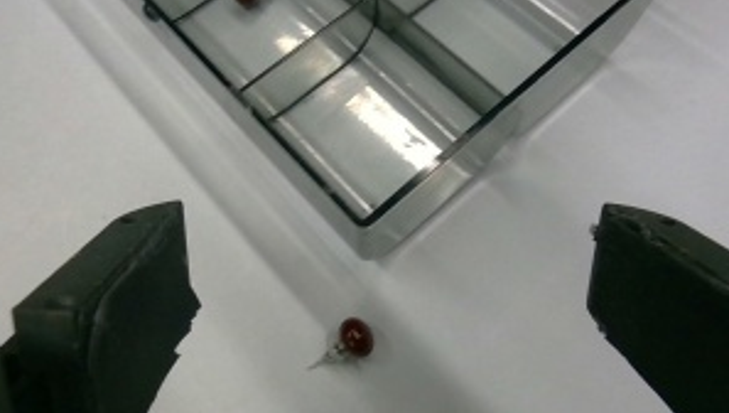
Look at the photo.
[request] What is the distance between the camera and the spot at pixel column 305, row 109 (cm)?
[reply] About 18.4 cm.
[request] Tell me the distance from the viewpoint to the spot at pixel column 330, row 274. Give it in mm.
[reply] The spot at pixel column 330, row 274 sits about 164 mm away.
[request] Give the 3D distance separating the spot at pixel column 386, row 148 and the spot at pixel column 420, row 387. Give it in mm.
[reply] I'd say 76 mm.
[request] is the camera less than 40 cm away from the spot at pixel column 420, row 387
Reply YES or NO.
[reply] YES
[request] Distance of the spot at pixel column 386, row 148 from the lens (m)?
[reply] 0.178 m from the camera.
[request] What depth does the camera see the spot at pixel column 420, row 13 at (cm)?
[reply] About 19.8 cm from the camera.
